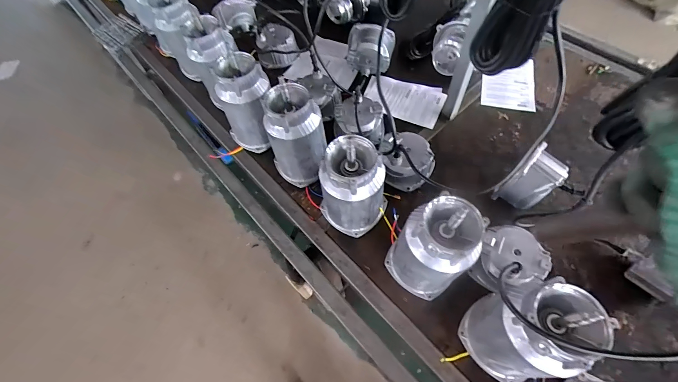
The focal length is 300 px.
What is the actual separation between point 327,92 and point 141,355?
1552 mm

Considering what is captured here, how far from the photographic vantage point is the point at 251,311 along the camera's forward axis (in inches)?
54.73

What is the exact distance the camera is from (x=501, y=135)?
779 millimetres

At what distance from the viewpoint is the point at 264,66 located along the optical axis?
94.9 centimetres

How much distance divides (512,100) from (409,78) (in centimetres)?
29.9

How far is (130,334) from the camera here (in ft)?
4.833

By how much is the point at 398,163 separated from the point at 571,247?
1.288 feet

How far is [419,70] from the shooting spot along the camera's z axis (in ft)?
3.042

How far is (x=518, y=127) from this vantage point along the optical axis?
787 millimetres

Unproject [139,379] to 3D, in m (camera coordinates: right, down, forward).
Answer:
(-0.947, 0.893, 1.431)

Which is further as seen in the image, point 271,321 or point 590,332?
point 271,321

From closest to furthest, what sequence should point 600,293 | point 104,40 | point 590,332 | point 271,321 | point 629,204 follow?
point 629,204, point 590,332, point 600,293, point 104,40, point 271,321

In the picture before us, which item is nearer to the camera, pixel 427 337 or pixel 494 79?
pixel 427 337

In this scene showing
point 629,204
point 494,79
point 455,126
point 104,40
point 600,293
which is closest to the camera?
point 629,204

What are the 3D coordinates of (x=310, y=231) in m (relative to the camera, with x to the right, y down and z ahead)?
(-0.065, 0.093, 0.683)

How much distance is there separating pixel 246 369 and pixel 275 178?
3.274 ft

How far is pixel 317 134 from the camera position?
2.090ft

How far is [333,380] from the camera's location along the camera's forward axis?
1238 millimetres

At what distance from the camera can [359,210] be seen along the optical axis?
0.575 meters

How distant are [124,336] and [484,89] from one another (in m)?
1.852

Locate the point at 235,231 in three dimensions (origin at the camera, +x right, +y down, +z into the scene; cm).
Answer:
(-57.5, 22.3, 167.0)

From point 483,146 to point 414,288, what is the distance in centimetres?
41.3

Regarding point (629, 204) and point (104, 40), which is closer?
point (629, 204)
